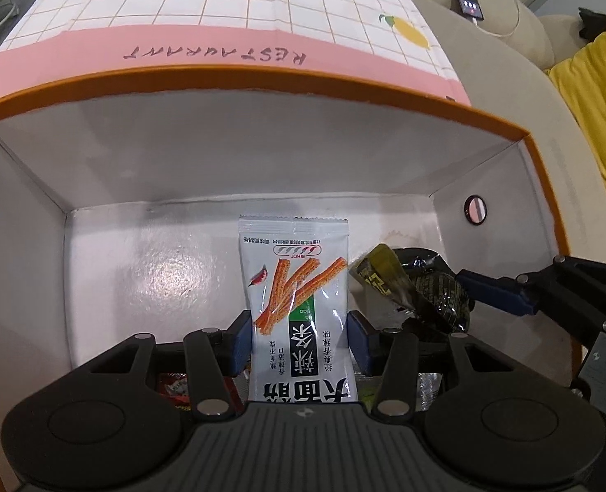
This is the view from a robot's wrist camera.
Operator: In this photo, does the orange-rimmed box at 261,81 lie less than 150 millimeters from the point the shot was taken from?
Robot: yes
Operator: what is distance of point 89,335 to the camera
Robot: approx. 147 millimeters
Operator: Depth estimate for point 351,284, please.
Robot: approx. 206 millimeters
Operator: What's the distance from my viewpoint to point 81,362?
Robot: approx. 141 millimeters
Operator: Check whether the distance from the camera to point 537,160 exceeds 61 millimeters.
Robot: yes
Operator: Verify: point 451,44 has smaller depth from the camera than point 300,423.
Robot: no
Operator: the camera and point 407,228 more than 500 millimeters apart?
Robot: no
